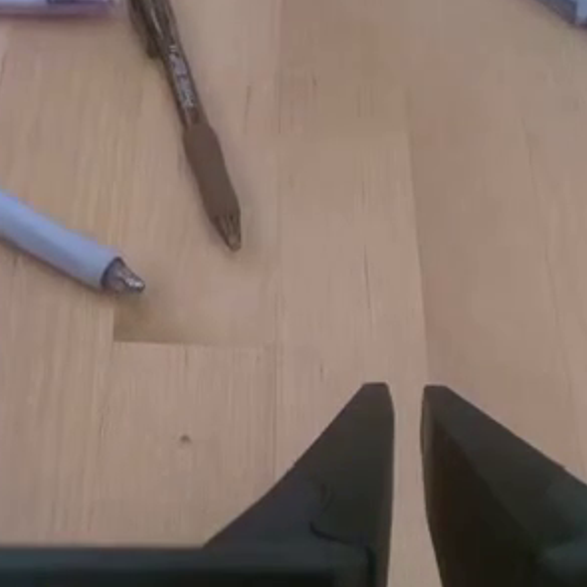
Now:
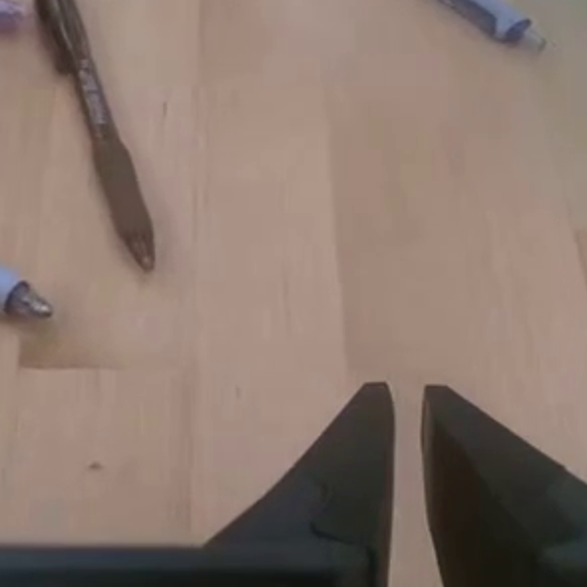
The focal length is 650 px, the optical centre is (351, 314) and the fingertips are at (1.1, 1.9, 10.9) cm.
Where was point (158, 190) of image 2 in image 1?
[243, 171]
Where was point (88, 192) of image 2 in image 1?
[178, 172]
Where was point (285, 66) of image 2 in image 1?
[366, 52]
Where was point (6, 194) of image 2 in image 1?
[101, 173]
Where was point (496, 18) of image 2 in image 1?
[576, 4]
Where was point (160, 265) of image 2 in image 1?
[246, 245]
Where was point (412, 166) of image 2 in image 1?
[491, 153]
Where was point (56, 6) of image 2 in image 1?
out of view
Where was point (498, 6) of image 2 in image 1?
out of view
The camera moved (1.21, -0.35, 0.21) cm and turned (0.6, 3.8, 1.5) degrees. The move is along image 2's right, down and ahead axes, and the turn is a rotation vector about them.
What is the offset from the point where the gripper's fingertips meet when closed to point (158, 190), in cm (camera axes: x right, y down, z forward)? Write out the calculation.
Match in image 1: (243, 171)
Lens distortion: small
With the camera's turn undone = (243, 171) rotated by (-0.6, -3.8, -1.5) degrees = (195, 180)
Shift in x = 195 − 158 = 37 px
Pixels from centre = 195 − 351 = -156 px
Depth = (focal length × move right − pixels from centre × move ahead) / shift = (650 × 1.21 − (-156) × 0.21) / 37 = (786.5 − (-32.76)) / 37 = 819.26 / 37 = 22.1 cm
Right of the camera = (x − centre x) × depth / focal length = (158 − 351) × 22.1 / 650 = -6.6 cm
Down from the camera = (y − centre y) × depth / focal length = (190 − 314) × 22.1 / 650 = -4.2 cm
Offset = (right, down, depth) − fingertips = (-6.6, -4.2, 22.1) − (1.1, 1.9, 10.9) = (-7.7, -6.1, 11.2) cm
If I closed now, would that point be between the fingertips? no
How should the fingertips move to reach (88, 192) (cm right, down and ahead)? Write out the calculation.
Match in image 1: (178, 172)
Lens distortion: small
With the camera's turn undone = (178, 172) rotated by (-0.6, -3.8, -1.5) degrees = (128, 182)
Shift in x = 128 − 88 = 40 px
Pixels from centre = 128 − 351 = -223 px
Depth = (focal length × move right − pixels from centre × move ahead) / shift = (650 × 1.21 − (-223) × 0.21) / 40 = (786.5 − (-46.83)) / 40 = 833.33 / 40 = 20.8 cm
Right of the camera = (x − centre x) × depth / focal length = (88 − 351) × 20.8 / 650 = -8.4 cm
Down from the camera = (y − centre y) × depth / focal length = (192 − 314) × 20.8 / 650 = -3.9 cm
Offset = (right, down, depth) − fingertips = (-8.4, -3.9, 20.8) − (1.1, 1.9, 10.9) = (-9.5, -5.8, 9.9) cm
If I closed now, would that point be between the fingertips? no
